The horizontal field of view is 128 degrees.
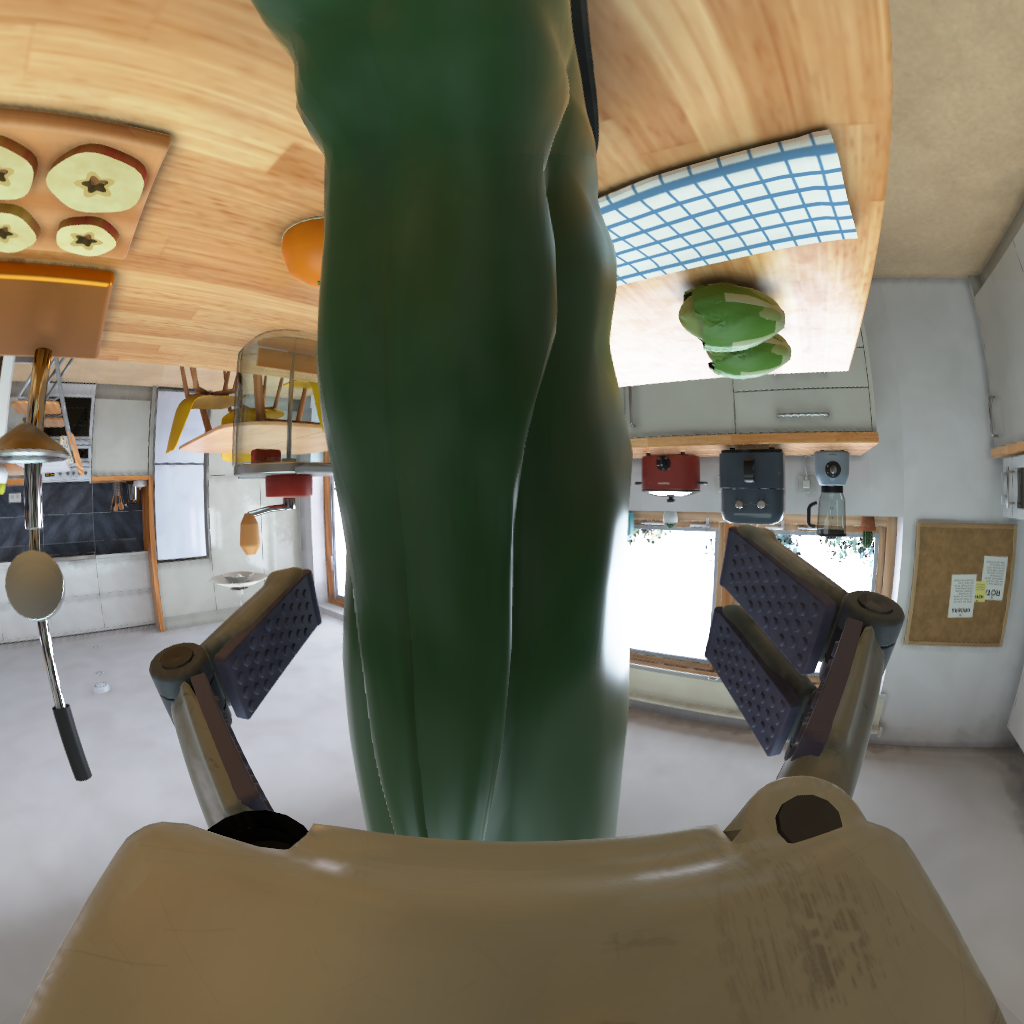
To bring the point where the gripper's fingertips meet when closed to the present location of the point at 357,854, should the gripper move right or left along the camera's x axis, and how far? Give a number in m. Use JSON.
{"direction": "left", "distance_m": 0.016}

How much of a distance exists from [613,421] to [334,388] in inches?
2.60

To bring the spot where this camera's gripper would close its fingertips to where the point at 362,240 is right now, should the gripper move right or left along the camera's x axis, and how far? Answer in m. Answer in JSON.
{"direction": "left", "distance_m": 0.029}

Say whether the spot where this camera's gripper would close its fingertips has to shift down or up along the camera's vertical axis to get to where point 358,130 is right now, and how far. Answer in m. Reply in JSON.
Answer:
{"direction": "up", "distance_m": 0.102}

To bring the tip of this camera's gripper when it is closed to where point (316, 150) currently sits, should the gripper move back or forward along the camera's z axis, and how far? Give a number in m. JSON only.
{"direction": "forward", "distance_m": 0.047}

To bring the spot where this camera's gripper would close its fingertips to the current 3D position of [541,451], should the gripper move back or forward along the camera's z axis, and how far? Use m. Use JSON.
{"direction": "back", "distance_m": 0.038}

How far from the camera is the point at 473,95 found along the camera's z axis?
5.9 cm

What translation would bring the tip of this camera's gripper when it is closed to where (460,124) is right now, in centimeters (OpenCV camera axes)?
(-1.1, -9.6, -6.6)

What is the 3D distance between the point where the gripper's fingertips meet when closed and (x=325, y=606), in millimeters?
5055

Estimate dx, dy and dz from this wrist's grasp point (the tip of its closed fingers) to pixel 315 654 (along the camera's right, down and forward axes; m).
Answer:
(-1.601, 1.135, 3.233)

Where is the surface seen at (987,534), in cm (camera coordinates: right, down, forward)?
(223.9, 10.6, 130.8)

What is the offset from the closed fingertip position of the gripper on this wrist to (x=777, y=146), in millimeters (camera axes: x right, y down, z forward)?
(136, -214, 25)

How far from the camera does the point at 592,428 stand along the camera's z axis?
0.10 m

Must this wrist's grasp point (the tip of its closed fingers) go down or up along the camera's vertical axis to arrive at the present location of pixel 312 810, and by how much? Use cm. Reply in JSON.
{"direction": "down", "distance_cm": 121.6}

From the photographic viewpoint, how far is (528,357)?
0.07m

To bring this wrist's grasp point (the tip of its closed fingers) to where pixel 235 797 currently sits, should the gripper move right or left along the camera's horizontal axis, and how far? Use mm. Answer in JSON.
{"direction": "left", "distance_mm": 42}

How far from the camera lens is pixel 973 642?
133.2 cm

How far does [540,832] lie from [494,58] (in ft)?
0.54

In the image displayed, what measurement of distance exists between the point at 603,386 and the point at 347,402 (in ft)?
0.20

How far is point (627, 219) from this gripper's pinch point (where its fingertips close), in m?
0.26
